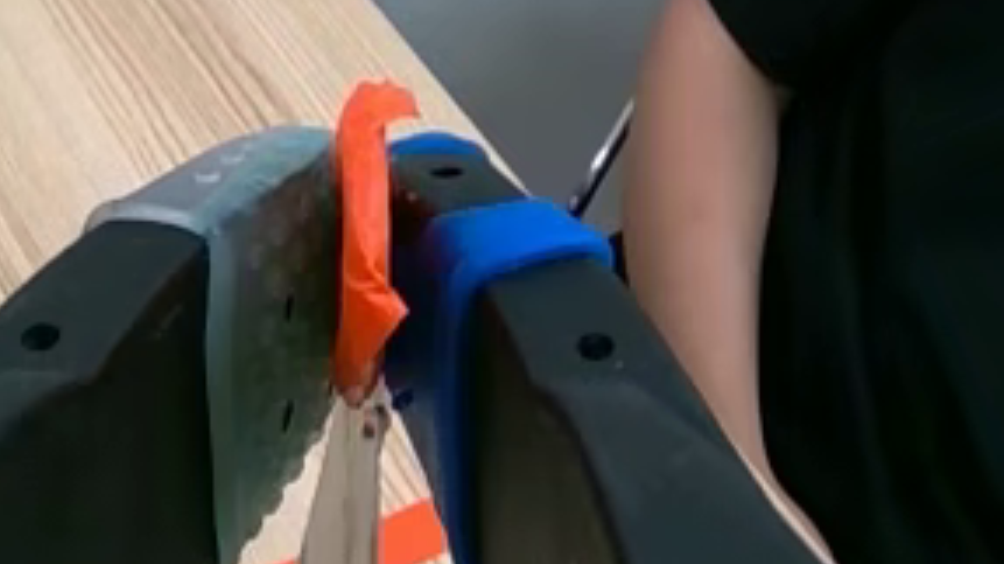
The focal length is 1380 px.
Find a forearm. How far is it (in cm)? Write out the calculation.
Location: (704, 124)
Endpoints: (627, 224), (763, 228)
Span in the image = √((763 − 627)² + (228 − 224)²) = 136 px
Actual span ≈ 7.3 cm
Distance = focal length × actual span ÷ span in the image = 1380 × 7.3 ÷ 136 = 74.1 cm
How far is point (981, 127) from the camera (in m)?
0.638
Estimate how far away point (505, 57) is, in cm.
103.9
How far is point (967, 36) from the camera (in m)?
0.644
